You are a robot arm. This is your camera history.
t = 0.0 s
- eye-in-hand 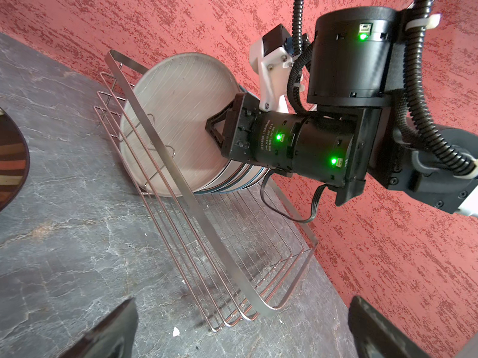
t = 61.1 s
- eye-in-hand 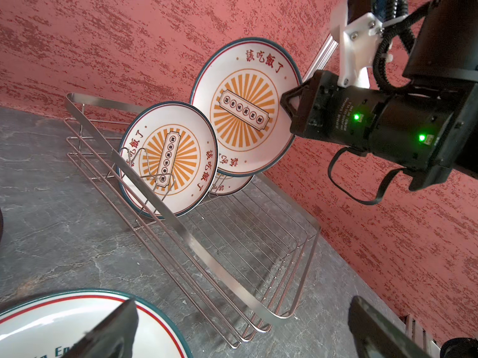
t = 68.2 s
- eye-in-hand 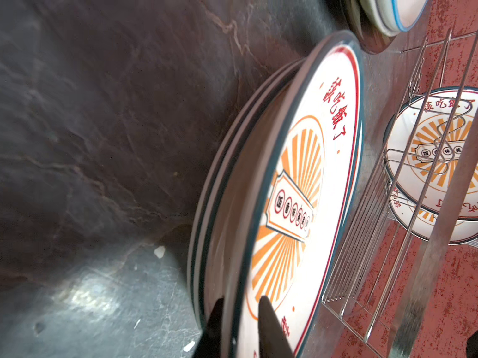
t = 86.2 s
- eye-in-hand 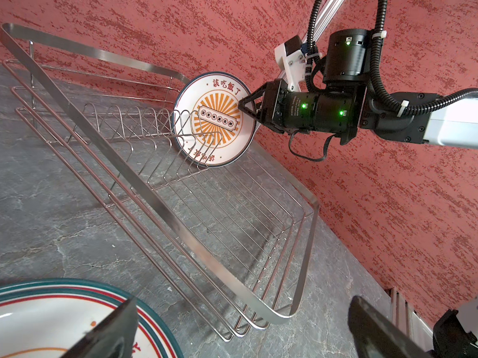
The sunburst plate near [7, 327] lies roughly 17 cm from the fingertips.
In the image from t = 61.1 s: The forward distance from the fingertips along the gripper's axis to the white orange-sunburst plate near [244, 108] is 31 cm.
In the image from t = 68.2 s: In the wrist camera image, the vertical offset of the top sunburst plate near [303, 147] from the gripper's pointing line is 5 cm up.
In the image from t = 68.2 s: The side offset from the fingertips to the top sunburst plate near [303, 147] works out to 4 cm right.
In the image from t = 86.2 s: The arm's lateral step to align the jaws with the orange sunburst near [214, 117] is 5 cm left.
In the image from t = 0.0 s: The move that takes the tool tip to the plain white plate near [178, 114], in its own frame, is 10 cm left, 4 cm up and 28 cm forward.
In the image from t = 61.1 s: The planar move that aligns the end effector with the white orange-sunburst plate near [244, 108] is 1 cm right and 4 cm up.
